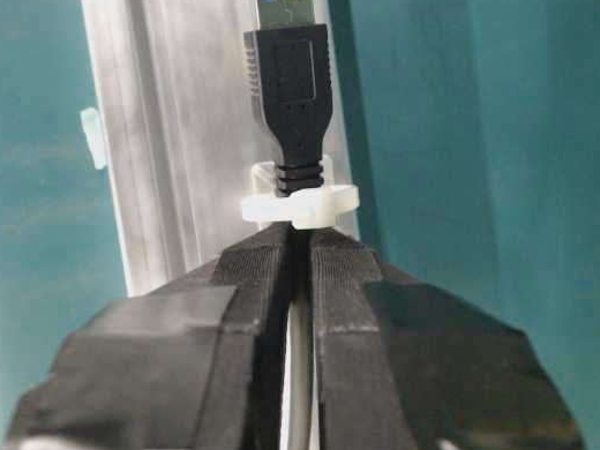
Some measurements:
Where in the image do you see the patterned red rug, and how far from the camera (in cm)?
Patterned red rug not found

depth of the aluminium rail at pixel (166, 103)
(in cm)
18.5 cm

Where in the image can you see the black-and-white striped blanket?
No black-and-white striped blanket visible

